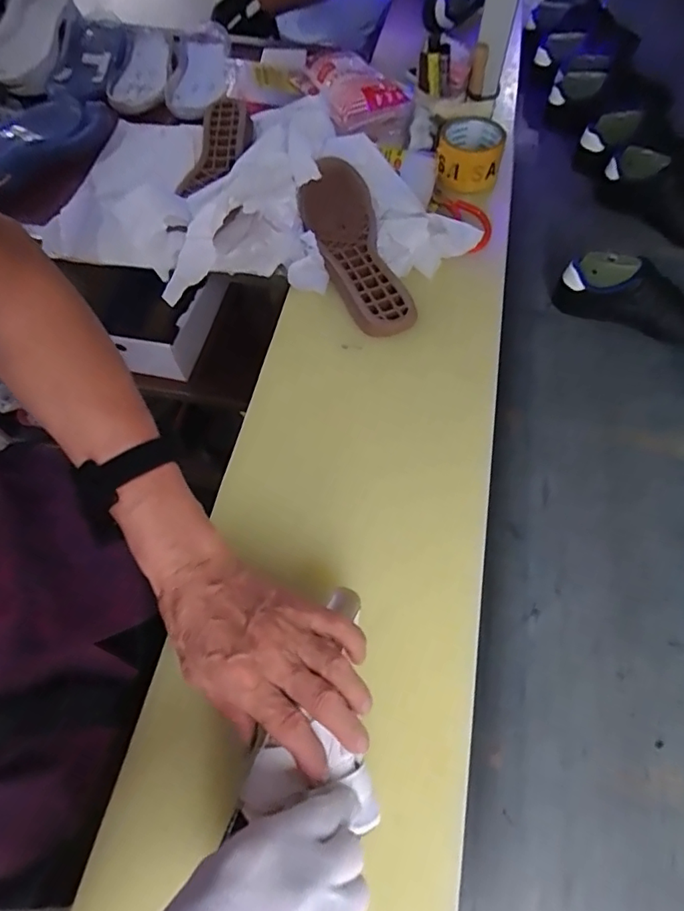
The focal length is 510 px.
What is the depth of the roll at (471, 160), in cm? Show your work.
Edges: (471, 116), (471, 195)
True size ≈ 11.2 cm
Size in the image = 195 - 116 = 79 px
Distance from the camera = focal length × true size / size in the image = 510 × 11.2 / 79 = 72.3 cm
